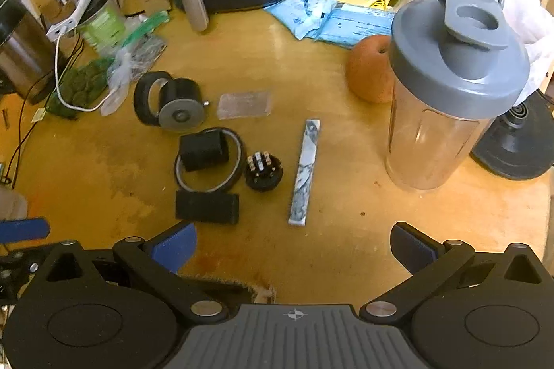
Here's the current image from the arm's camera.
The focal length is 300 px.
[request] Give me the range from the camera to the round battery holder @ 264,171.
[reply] Roughly 11.9 inches
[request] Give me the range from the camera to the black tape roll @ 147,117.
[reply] Roughly 13.2 inches
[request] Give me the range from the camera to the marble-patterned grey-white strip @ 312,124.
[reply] Roughly 13.0 inches
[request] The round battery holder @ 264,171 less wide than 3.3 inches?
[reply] Yes
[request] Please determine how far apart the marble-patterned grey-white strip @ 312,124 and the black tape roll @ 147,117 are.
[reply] Roughly 8.0 inches
